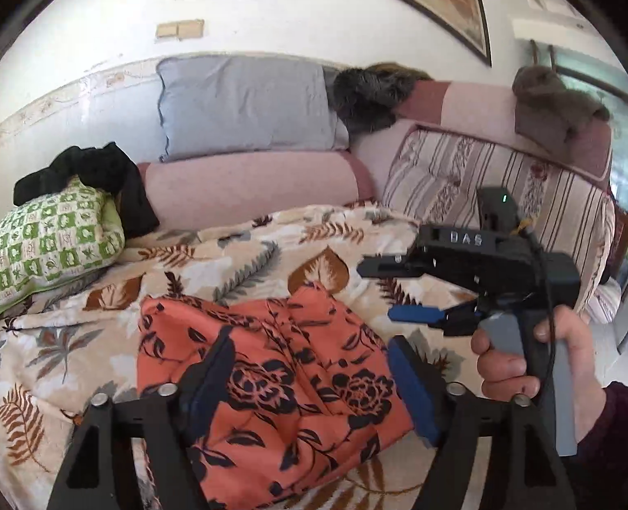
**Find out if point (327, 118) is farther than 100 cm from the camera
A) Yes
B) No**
B

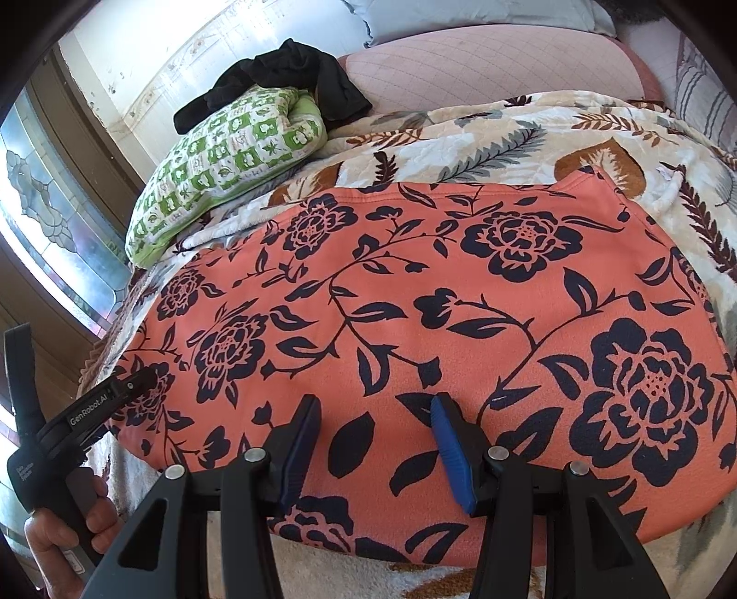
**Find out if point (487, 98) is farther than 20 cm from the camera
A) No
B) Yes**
B

